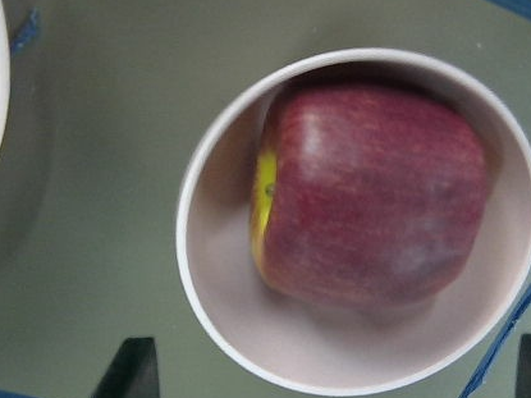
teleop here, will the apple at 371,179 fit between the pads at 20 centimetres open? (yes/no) yes
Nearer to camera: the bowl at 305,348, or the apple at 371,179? the apple
